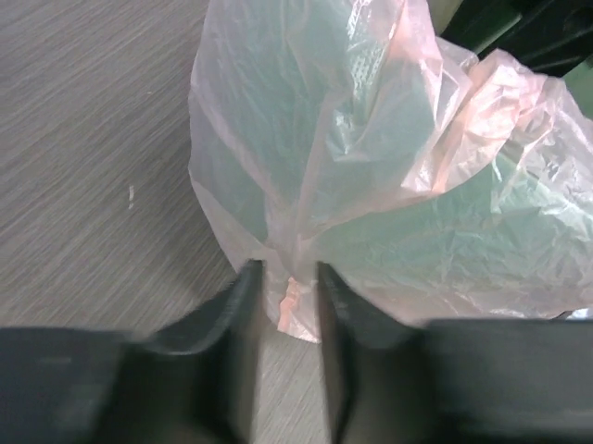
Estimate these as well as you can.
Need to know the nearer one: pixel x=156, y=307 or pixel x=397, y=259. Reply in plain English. The nearer one is pixel x=397, y=259.
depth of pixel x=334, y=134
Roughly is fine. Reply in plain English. Maybe 116 millimeters.
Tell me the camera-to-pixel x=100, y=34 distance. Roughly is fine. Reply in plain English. It's roughly 361 millimeters from the lens.
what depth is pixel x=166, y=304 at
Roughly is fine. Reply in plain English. Maybe 304 millimeters.
